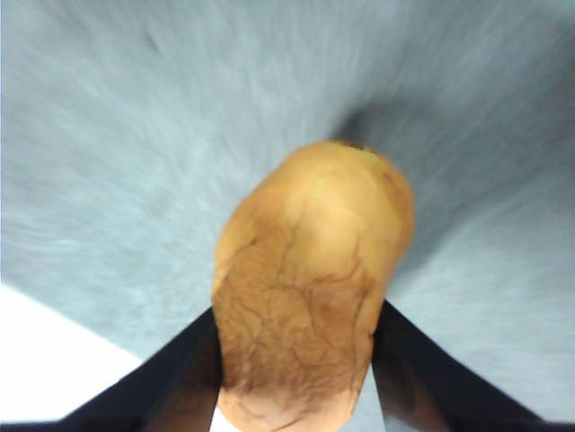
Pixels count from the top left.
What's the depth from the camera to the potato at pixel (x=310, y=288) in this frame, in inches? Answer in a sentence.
The camera is separated from the potato at pixel (x=310, y=288) by 3.9 in.
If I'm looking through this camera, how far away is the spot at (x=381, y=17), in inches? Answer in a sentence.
In camera coordinates, the spot at (x=381, y=17) has a depth of 5.7 in.
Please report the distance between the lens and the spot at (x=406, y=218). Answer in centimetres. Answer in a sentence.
The z-distance from the camera to the spot at (x=406, y=218) is 11.1 cm.
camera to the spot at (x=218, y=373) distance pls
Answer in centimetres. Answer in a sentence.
The spot at (x=218, y=373) appears at a camera distance of 10.7 cm.
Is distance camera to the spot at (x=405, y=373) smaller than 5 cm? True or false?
False
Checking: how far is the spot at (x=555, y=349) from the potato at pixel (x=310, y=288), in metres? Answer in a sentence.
From the spot at (x=555, y=349) to the potato at pixel (x=310, y=288) it is 0.137 m.
